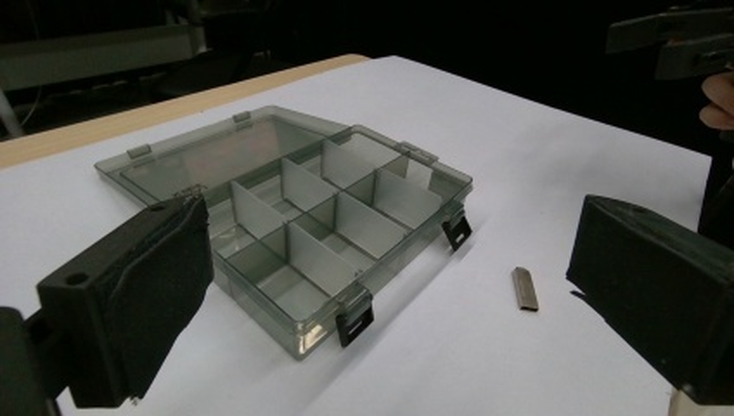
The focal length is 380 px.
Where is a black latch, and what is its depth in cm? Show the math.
Pixel: (355, 319)
Endpoints: (339, 333), (371, 303)
Apparent size = √((371 - 339)² + (333 - 303)²) = 44 px
Actual size ≈ 2.5 cm
Depth = focal length × actual size / apparent size = 380 × 2.5 / 44 = 21.6 cm
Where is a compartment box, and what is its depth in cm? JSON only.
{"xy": [333, 200], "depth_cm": 27.9}
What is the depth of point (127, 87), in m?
1.748
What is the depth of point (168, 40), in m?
1.408
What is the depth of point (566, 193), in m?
0.388
